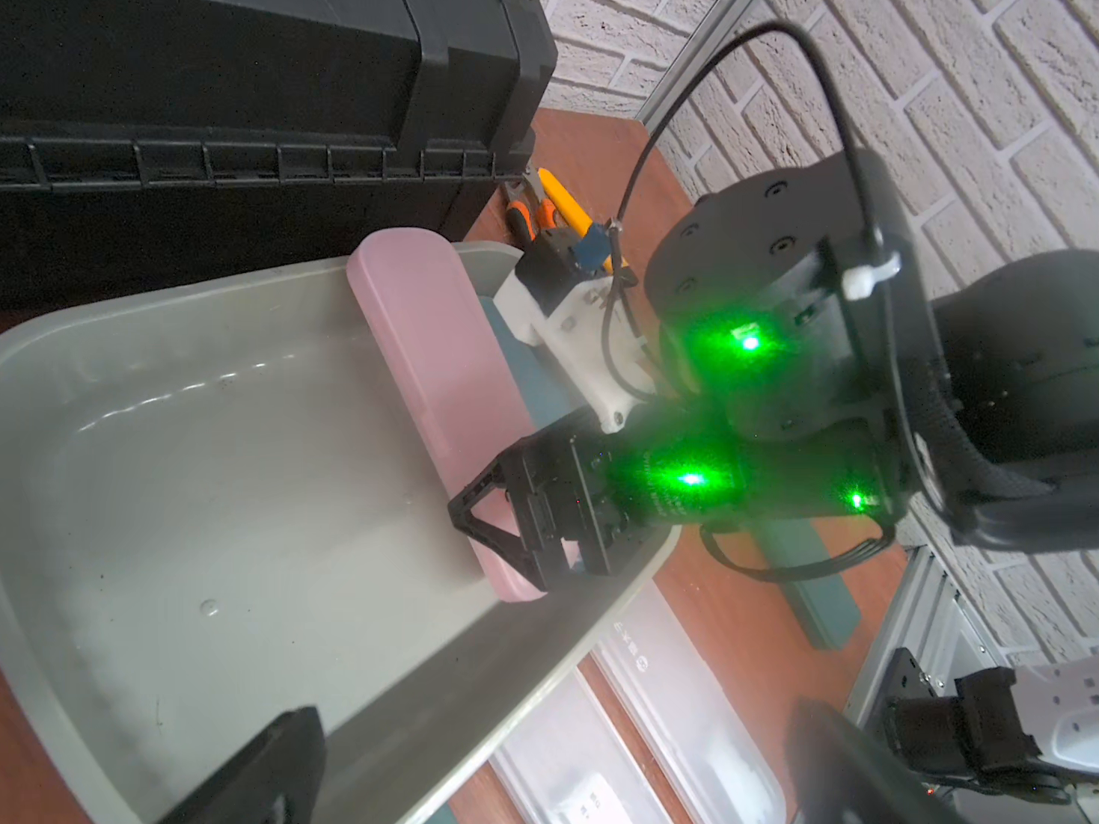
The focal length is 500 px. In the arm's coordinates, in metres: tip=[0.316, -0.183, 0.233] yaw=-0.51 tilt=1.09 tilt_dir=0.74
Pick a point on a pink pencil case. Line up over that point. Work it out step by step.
Pink pencil case: pixel (427, 348)
Spot straight below the gripper: (342, 745)
Offset right in the image ≈ -0.005 m, ignoring height (the point only appears right of the landing spot because of the viewpoint)
Offset up in the image ≈ 0.186 m
Image right, in the arm's axes = (cos(yaw), sin(yaw)) = (cos(-0.51), sin(-0.51)) = (0.873, -0.488)
Image up, in the arm's axes = (-sin(yaw), cos(yaw)) = (0.488, 0.873)
Move = offset right × image right + offset up × image up = -0.005 × (0.873, -0.488) + 0.186 × (0.488, 0.873) = (0.086, 0.165) m
Target = tip + move = (0.316, -0.183) + (0.086, 0.165) = (0.402, -0.018) m
Distance to move = √(0.086² + 0.165²) = 0.186 m
Already lined up (within 0.02 m)? 0.186 ≥ 0.02, so no
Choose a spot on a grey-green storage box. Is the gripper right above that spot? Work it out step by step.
Grey-green storage box: pixel (48, 442)
Spot straight below the gripper: (342, 745)
Offset right in the image ≈ -0.154 m
Offset up in the image ≈ 0.112 m
Image right, in the arm's axes = (cos(yaw), sin(yaw)) = (cos(-0.51), sin(-0.51)) = (0.873, -0.488)
Image up, in the arm's axes = (-sin(yaw), cos(yaw)) = (0.488, 0.873)
Move = offset right × image right + offset up × image up = -0.154 × (0.873, -0.488) + 0.112 × (0.488, 0.873) = (-0.080, 0.173) m
Target = tip + move = (0.316, -0.183) + (-0.080, 0.173) = (0.236, -0.010) m
Distance to move = √((-0.080)² + 0.173²) = 0.191 m
Lined up (within 0.02 m)? 0.191 ≥ 0.02, so no
